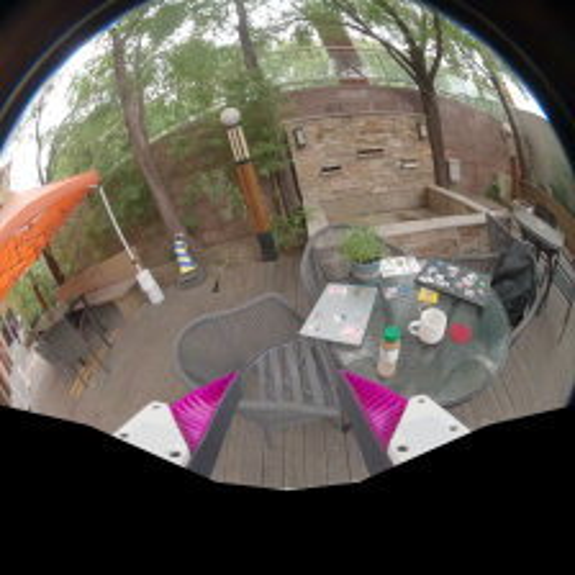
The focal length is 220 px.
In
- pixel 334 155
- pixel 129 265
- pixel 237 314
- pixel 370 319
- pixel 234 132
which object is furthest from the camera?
pixel 334 155

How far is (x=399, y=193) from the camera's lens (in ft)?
11.88

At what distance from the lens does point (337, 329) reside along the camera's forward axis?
75.5cm

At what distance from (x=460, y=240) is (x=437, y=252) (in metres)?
0.40

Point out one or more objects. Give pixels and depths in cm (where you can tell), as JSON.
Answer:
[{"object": "green cap", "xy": [391, 334], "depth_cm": 49.4}, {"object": "grey metal chair", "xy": [257, 347], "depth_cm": 111.9}, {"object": "dark tray", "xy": [453, 278], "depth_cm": 79.1}, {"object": "lamp post", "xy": [247, 168], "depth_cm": 238.1}, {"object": "orange umbrella", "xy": [37, 227]}, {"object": "round glass table", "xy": [489, 360]}]

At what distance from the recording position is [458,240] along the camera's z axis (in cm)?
204.4

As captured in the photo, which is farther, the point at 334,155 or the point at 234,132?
the point at 334,155

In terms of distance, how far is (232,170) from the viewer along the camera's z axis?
8.664 feet

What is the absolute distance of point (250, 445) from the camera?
1090 mm

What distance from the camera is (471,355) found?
0.51 m

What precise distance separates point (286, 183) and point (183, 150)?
1.64 m

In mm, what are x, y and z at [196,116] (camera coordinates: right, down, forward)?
(-1206, -2240, 2116)

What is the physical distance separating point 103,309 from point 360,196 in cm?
527.3

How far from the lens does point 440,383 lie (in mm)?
485

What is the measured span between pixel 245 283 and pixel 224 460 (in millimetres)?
1979

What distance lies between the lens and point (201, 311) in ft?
7.73

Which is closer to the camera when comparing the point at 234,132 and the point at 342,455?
the point at 342,455

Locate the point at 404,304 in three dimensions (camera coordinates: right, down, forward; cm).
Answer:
(45.5, 6.8, 79.5)
